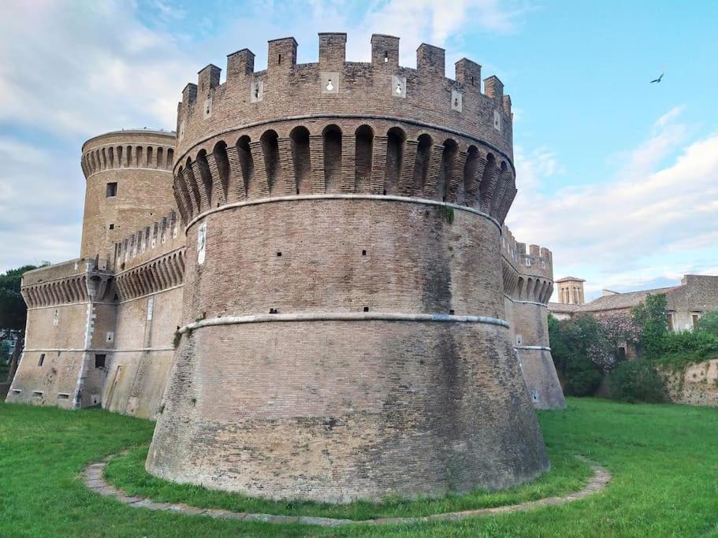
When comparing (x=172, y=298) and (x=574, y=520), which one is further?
(x=172, y=298)

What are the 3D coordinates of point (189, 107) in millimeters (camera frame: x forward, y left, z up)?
(15031, 4632, 4417)

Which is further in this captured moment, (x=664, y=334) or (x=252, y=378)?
(x=664, y=334)

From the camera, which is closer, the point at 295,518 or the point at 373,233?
the point at 295,518

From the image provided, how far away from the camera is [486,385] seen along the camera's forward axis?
41.2ft

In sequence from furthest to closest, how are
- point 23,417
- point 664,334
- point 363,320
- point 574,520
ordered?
point 664,334, point 23,417, point 363,320, point 574,520

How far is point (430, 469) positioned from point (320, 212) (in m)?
5.96

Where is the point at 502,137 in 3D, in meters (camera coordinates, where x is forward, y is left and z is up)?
(14.65, -3.82, 3.51)

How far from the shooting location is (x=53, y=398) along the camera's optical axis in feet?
107

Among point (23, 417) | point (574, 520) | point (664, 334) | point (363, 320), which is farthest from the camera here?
point (664, 334)

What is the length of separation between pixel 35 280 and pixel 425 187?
1344 inches

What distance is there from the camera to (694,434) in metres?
20.3

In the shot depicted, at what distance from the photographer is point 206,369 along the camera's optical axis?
42.0 ft

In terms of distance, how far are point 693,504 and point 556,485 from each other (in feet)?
8.42

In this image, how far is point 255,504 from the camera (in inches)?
409

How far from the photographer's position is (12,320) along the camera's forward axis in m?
46.9

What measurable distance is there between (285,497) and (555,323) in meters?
40.7

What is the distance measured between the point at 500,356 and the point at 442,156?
5.05 m

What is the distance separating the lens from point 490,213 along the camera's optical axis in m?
14.6

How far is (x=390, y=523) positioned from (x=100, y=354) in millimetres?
27762

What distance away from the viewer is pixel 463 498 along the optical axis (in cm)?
1071

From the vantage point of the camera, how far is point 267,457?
1105 centimetres

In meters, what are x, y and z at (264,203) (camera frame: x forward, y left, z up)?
(12.88, 2.21, 1.53)
